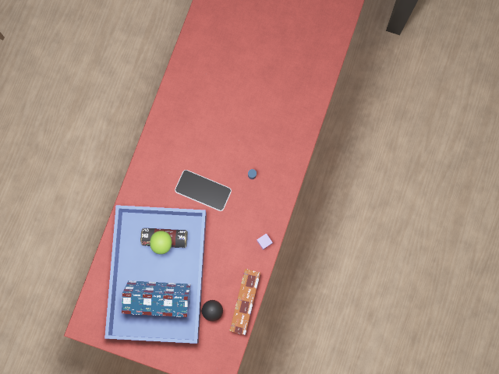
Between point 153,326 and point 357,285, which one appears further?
point 357,285

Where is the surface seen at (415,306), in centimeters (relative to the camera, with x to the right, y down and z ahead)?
(62.8, 45.3, 302.5)

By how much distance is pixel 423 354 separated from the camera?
9.819 feet

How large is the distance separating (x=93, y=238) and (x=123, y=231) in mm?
727

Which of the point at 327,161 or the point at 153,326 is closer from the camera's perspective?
the point at 153,326

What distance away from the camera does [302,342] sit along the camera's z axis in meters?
2.997

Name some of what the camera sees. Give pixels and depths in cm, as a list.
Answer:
- ball (212,310): 227.3 cm
- box (156,298): 222.2 cm

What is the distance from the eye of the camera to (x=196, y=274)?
235.1 centimetres

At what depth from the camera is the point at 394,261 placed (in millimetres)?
3055

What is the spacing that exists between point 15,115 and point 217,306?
4.438ft

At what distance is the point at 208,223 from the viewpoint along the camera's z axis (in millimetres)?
2382

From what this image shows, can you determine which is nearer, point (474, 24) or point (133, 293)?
point (133, 293)

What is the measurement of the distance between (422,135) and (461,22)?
501mm

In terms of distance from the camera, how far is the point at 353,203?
3095mm

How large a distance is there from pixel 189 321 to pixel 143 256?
0.233 meters

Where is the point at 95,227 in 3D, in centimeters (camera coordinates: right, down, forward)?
(-59.2, 15.4, 306.9)

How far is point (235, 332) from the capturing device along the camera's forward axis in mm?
2288

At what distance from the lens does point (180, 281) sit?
2.346 m
